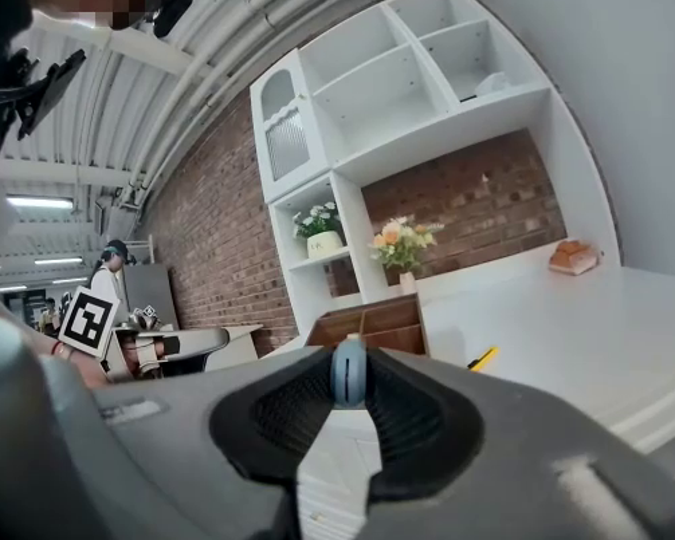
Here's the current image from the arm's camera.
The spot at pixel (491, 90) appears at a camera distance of 36.0 cm.
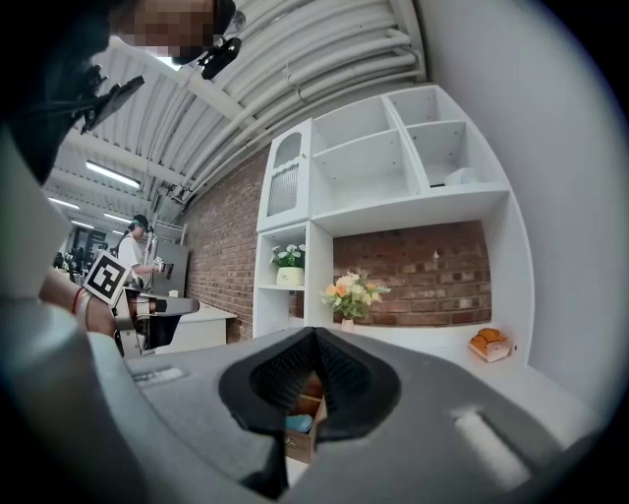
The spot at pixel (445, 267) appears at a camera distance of 53.6 cm.
